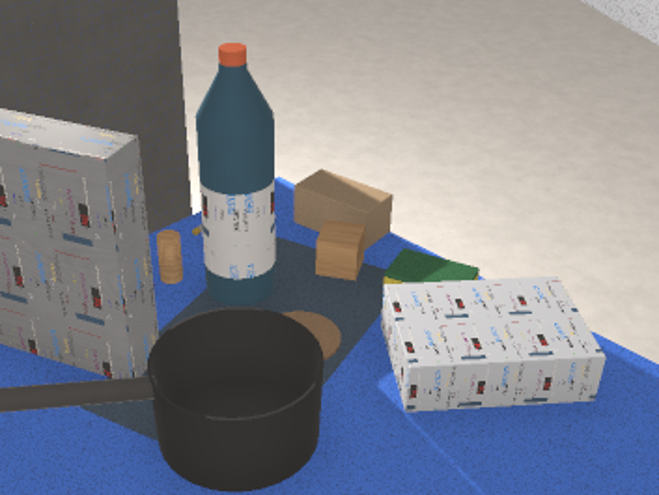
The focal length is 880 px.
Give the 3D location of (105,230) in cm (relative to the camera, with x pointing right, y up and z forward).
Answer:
(-21.8, 1.6, 84.4)

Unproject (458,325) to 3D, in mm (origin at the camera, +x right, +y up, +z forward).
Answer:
(138, -85, 952)

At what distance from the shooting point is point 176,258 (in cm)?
109.3

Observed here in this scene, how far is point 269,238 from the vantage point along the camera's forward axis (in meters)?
1.05

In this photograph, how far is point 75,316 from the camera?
3.031 ft

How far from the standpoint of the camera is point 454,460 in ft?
2.85

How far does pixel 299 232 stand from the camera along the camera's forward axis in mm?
1225

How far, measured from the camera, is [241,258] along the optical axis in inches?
40.88

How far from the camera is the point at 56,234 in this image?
87.2 cm

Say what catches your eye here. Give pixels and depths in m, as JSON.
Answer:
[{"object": "pot", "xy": [210, 381], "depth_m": 0.948}, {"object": "cube", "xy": [340, 249], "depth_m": 1.108}, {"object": "box", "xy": [488, 344], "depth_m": 0.926}]

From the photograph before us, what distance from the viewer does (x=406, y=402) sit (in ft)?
3.01
